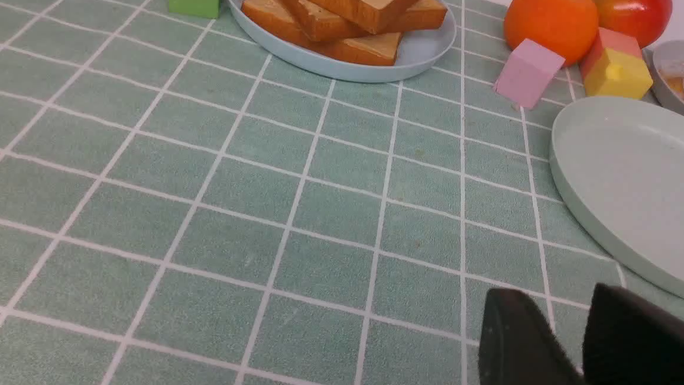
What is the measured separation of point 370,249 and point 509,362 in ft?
0.66

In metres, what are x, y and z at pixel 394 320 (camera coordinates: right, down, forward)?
(0.026, 0.062, 0.258)

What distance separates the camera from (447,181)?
1.133ft

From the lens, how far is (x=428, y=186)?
337 mm

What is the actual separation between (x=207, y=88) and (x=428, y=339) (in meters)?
0.22

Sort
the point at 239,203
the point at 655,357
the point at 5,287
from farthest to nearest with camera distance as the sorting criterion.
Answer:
the point at 239,203 → the point at 5,287 → the point at 655,357

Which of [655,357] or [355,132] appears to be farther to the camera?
[355,132]

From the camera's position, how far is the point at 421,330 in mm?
258

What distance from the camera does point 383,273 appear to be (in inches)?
10.95

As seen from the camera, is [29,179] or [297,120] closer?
[29,179]

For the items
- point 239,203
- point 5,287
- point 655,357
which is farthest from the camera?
point 239,203

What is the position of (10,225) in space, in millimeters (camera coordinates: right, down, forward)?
(-151, 15, 248)

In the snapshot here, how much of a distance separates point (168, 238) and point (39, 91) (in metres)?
0.13

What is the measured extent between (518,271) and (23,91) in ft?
0.99

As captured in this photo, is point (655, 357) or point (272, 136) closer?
point (655, 357)

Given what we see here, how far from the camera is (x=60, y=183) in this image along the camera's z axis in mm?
273

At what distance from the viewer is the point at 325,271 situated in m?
0.27

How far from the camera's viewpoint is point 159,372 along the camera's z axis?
0.21 meters

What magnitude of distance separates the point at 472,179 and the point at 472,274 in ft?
0.27

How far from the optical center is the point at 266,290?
0.25 meters

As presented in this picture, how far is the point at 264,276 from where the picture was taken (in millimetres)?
260

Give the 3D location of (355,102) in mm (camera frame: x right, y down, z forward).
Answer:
(10, -65, 386)

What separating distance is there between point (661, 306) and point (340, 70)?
0.25 meters
